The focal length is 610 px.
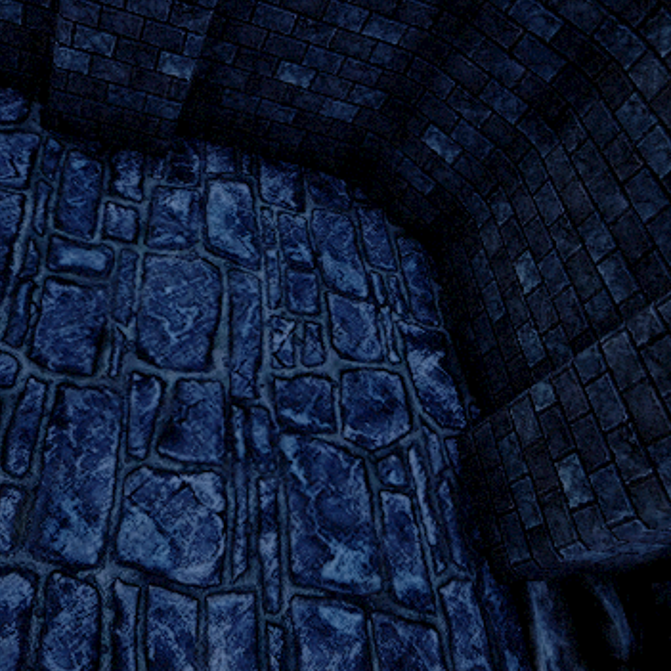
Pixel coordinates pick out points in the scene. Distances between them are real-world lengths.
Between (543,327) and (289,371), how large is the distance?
176cm

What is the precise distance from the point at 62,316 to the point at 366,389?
85.2 inches

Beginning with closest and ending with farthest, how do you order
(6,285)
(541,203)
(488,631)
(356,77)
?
(6,285) → (488,631) → (541,203) → (356,77)

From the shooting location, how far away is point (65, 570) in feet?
9.52

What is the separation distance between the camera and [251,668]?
3.10 metres

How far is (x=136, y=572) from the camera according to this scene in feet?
10.1

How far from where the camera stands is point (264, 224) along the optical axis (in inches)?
196

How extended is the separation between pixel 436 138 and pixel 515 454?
2.65 metres

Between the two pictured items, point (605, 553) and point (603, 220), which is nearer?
point (605, 553)

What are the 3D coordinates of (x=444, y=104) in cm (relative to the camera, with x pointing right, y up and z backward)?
(83, 187, -507)

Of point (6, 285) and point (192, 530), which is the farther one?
point (6, 285)

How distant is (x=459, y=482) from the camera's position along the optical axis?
4423 millimetres

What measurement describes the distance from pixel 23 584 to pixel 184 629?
0.82m

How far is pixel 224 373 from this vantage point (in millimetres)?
3992

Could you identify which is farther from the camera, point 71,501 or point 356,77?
point 356,77

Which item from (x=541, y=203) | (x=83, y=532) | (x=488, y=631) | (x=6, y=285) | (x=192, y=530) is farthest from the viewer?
(x=541, y=203)

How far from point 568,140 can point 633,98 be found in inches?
19.6

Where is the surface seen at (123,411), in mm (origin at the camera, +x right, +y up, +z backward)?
(-1277, -454, -3500)

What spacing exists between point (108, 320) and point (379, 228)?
2.77 metres

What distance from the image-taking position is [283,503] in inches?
145

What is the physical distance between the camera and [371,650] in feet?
11.4

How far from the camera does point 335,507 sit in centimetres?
385

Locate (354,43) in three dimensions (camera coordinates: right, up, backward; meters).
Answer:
(0.12, 2.27, -4.74)
